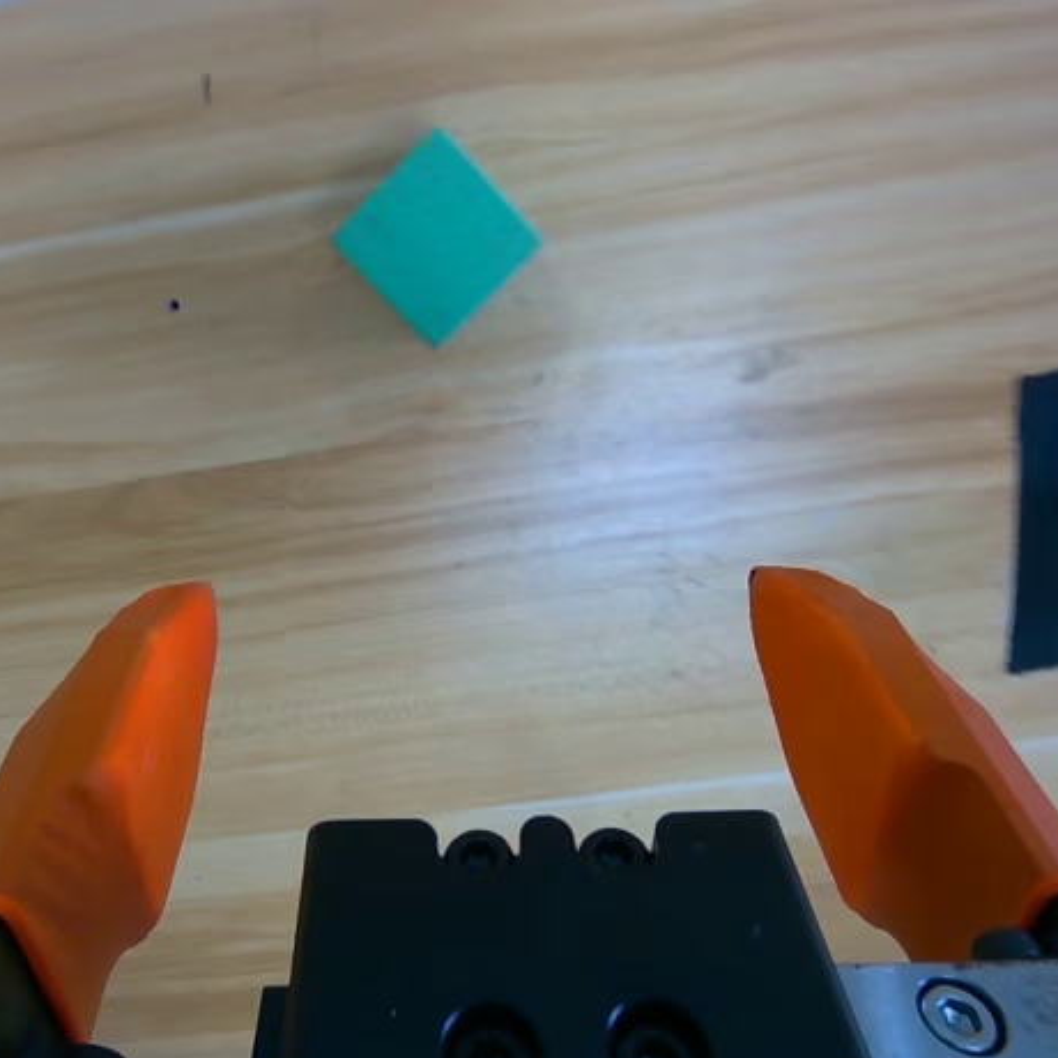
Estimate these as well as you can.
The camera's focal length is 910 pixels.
width (the green cube):
0.040 meters
camera depth of the green cube:
0.234 meters
